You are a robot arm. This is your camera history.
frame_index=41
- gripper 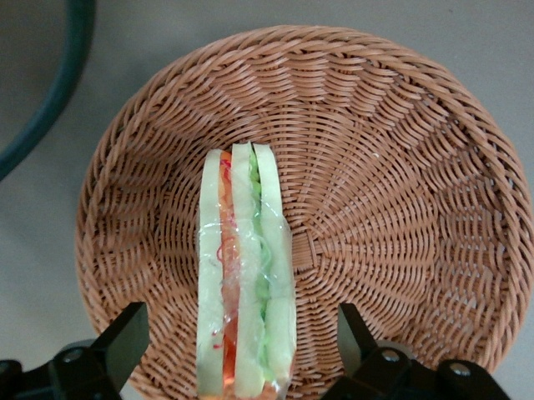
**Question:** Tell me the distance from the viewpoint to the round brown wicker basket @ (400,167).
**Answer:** 232 millimeters

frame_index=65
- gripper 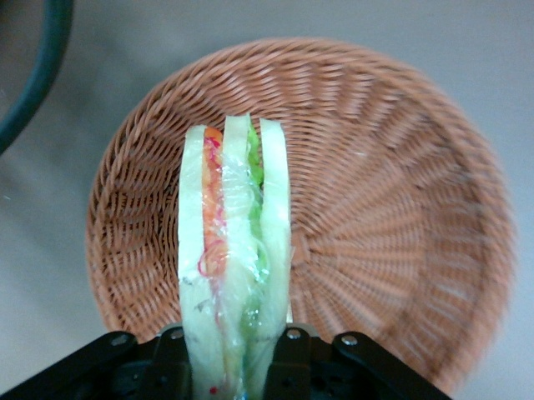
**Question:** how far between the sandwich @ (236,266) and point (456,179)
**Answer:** 170 millimeters

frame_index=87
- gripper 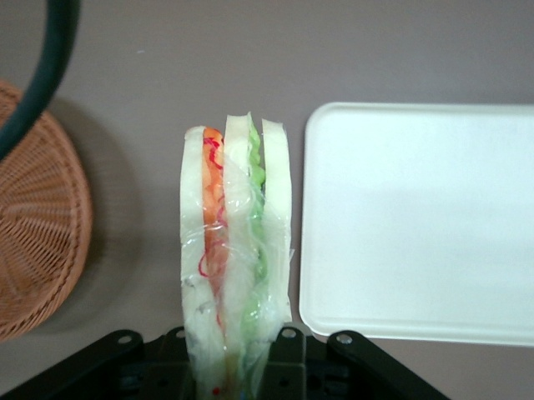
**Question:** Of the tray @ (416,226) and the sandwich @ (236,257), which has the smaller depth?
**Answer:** the sandwich

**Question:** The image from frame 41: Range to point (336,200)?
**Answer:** 235 millimeters

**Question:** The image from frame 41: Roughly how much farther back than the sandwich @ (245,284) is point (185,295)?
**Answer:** 99 millimeters

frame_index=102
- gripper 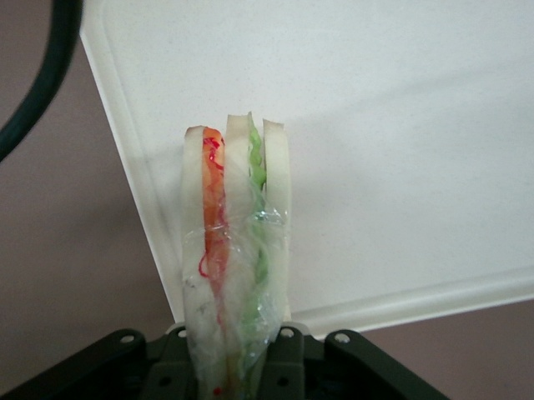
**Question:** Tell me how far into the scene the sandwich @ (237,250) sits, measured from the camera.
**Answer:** 116 millimeters

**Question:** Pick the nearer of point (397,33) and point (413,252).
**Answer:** point (397,33)

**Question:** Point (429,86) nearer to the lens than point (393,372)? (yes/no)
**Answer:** no

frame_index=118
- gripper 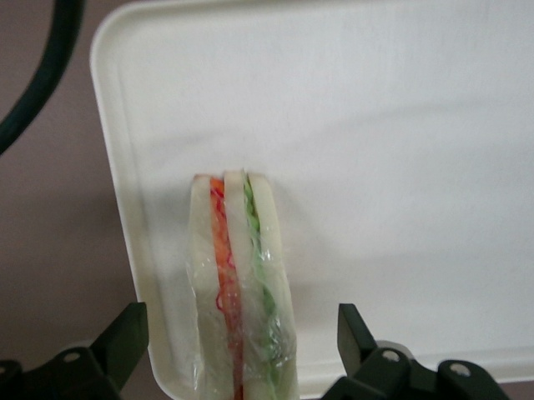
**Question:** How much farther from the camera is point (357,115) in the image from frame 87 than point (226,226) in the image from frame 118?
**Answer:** 189 millimeters

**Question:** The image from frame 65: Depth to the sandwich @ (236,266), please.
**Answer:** 117 millimeters

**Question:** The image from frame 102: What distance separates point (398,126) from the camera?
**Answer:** 209 millimeters

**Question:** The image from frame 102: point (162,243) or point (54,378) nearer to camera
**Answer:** point (54,378)

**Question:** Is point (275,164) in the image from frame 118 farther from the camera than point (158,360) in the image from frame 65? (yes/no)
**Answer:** yes

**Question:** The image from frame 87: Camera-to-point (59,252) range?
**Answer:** 376 millimeters

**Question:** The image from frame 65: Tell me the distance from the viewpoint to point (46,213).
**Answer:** 294 millimeters

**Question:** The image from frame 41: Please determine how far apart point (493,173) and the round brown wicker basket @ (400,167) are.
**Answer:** 58 millimeters

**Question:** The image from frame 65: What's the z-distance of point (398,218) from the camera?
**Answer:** 246 millimeters

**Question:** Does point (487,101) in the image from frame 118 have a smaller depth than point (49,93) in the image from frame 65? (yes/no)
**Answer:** yes

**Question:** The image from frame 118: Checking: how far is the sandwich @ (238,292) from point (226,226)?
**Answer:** 35 millimeters

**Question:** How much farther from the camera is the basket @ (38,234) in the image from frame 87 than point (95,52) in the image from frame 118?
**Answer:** 185 millimeters

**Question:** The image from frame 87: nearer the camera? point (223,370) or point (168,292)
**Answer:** point (223,370)

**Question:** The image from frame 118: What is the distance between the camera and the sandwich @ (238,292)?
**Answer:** 156 millimeters

